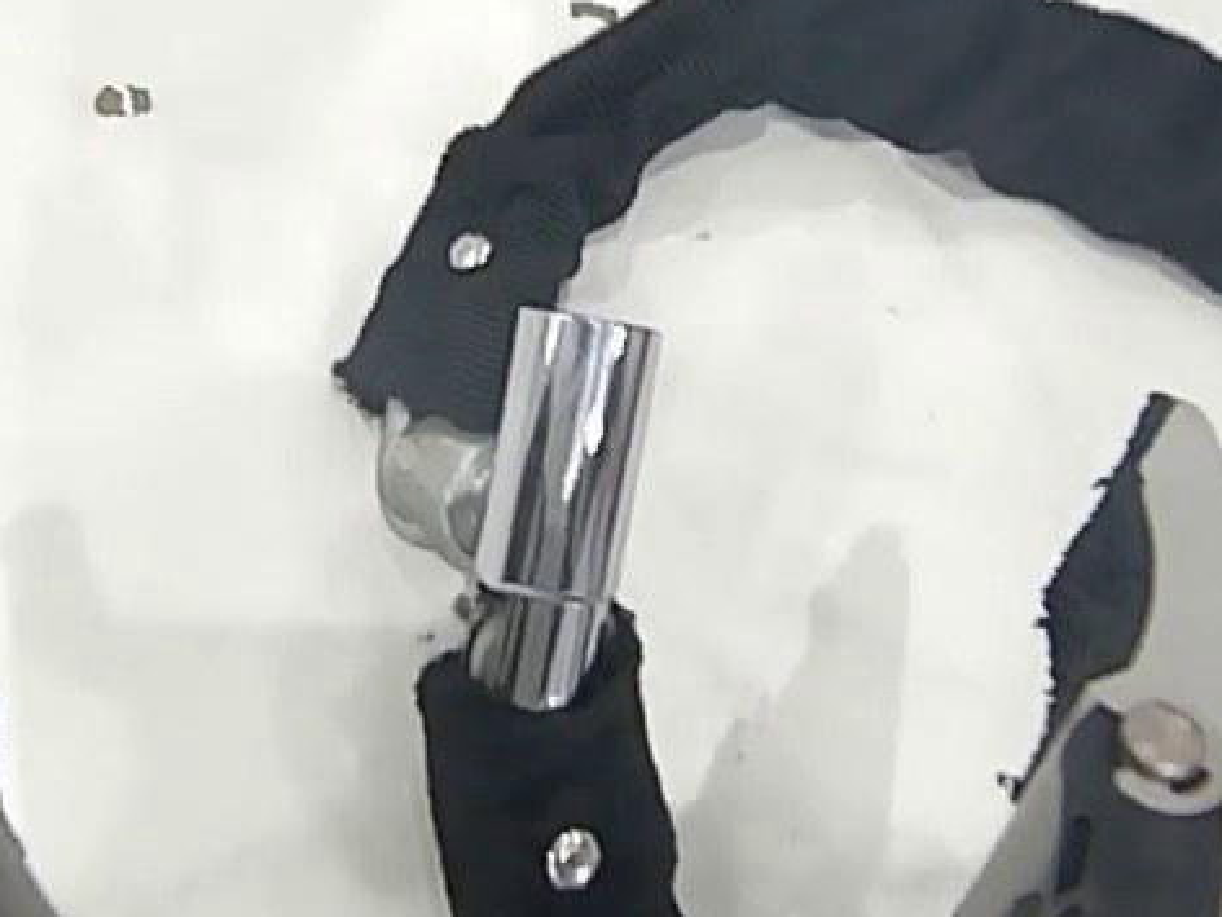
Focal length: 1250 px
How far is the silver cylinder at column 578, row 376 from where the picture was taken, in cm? 14.9
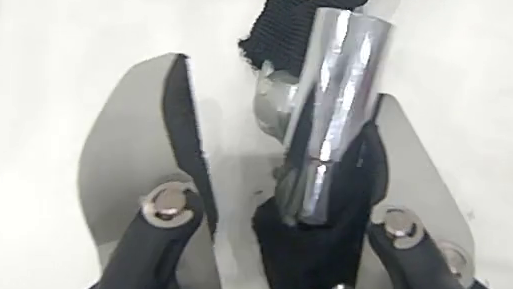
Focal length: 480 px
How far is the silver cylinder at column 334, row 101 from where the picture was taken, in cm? 10.7
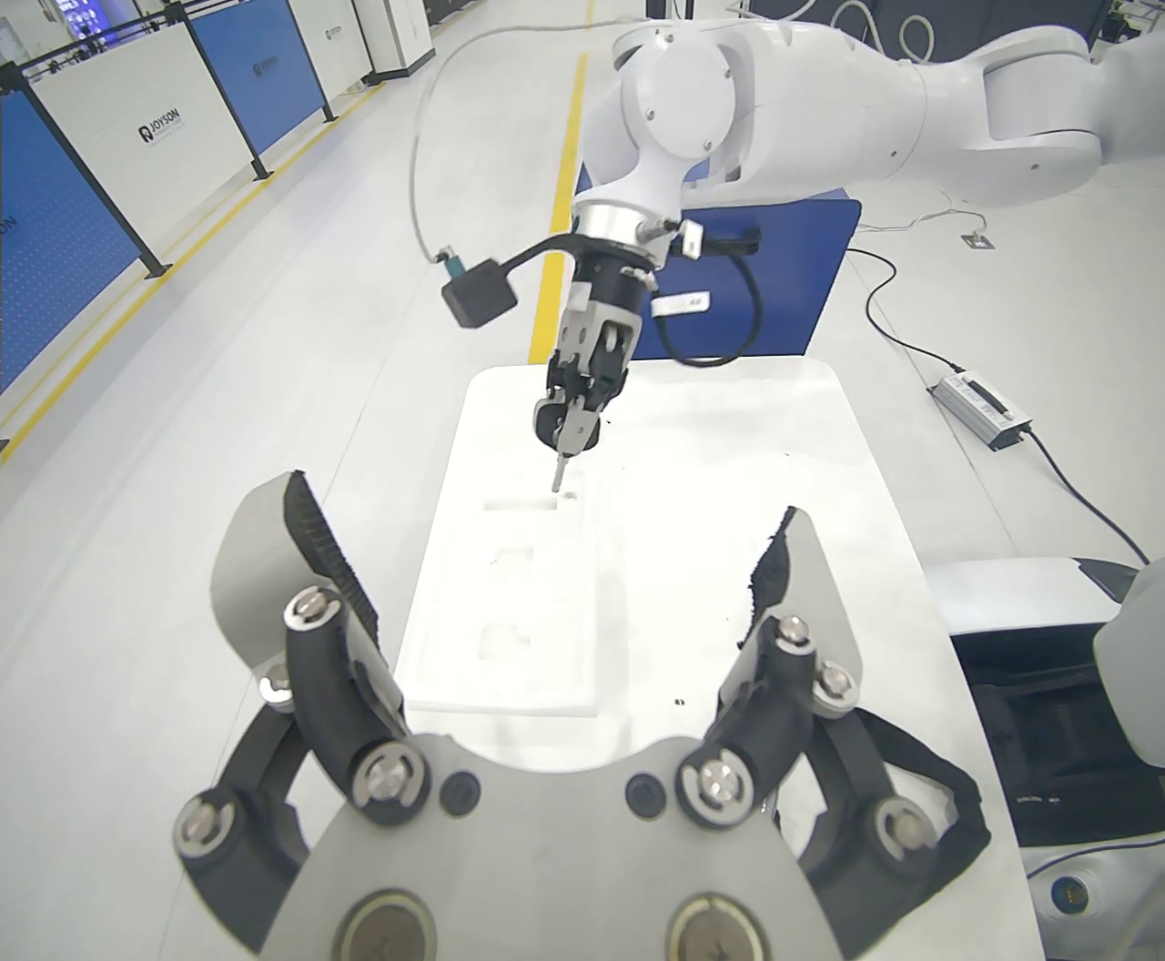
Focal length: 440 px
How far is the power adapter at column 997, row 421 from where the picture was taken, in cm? 123.1
